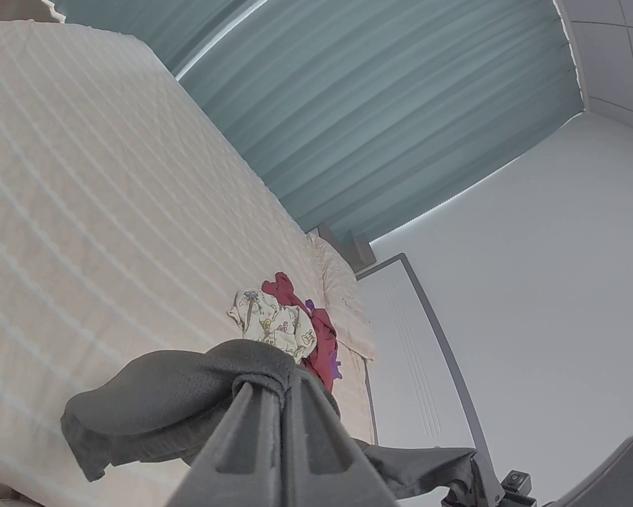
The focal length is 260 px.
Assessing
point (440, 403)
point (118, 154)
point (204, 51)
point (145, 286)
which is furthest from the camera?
point (204, 51)

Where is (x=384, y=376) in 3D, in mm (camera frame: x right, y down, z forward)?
(350, 607, 1208)

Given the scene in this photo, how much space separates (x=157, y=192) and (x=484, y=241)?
1.685m

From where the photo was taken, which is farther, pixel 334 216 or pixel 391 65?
pixel 334 216

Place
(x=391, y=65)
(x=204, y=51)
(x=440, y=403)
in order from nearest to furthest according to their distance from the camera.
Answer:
(x=440, y=403) < (x=204, y=51) < (x=391, y=65)

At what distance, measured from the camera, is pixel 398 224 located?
199.9cm

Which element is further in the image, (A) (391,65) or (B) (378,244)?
(B) (378,244)

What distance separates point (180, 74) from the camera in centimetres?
119.5

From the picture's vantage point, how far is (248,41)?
115.3 cm

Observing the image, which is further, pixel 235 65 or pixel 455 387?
pixel 235 65

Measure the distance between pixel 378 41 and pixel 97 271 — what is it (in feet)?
5.616

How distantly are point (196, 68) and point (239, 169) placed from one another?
2.515 ft

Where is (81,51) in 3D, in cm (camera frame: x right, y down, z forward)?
(-76.2, -68.0, 47.9)

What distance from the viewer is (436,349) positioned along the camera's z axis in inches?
45.85

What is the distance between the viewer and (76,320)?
299mm

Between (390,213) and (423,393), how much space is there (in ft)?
4.238

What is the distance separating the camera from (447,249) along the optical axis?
1576 millimetres

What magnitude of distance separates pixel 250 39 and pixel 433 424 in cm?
211.0

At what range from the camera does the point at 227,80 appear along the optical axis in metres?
1.278

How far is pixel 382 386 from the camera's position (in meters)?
1.177

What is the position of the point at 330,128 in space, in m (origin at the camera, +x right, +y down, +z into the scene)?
(0.101, -0.783, 1.520)

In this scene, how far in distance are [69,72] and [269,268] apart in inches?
37.63

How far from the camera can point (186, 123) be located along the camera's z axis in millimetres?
922
